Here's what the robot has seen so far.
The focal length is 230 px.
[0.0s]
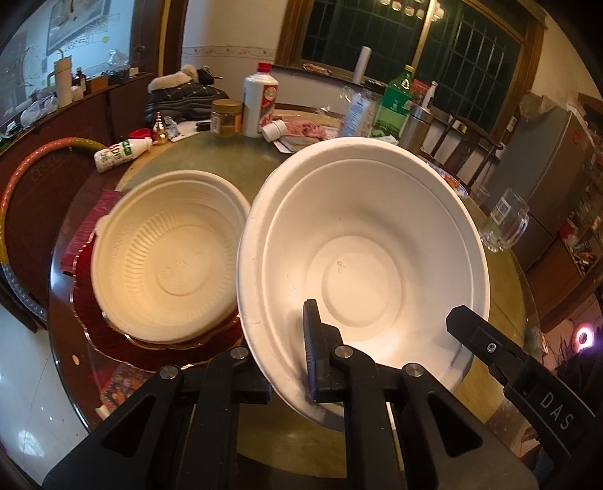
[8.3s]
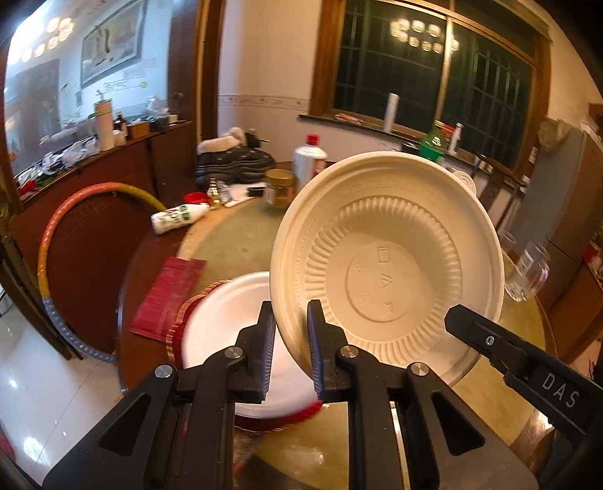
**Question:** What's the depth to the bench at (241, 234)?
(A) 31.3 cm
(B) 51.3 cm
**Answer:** B

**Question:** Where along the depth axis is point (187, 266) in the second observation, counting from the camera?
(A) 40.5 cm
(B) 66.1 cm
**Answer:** A

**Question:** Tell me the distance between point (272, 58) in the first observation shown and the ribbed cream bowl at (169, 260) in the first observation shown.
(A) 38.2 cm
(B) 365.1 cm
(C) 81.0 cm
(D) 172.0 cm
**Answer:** D

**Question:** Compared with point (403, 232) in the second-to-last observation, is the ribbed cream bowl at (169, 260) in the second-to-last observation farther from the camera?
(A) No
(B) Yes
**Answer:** B

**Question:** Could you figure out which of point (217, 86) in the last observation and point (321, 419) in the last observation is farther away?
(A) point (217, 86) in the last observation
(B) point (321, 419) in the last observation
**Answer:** A

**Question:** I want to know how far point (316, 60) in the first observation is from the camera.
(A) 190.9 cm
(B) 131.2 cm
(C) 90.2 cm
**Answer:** B

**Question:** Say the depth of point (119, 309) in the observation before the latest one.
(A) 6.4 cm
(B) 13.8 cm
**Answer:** B

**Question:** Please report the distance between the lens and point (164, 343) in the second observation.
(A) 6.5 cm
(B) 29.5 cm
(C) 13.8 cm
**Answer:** B

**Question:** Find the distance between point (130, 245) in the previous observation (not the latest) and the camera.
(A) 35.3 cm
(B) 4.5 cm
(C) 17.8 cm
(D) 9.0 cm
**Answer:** C

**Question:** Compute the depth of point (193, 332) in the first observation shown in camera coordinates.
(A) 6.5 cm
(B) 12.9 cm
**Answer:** B

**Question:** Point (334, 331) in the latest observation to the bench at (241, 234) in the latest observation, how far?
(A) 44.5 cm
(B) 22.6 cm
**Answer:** A

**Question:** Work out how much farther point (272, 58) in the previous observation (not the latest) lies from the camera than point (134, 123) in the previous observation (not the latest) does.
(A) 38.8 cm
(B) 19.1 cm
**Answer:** B

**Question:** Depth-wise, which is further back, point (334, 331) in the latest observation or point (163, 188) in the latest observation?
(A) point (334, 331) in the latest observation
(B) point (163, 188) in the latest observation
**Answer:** B

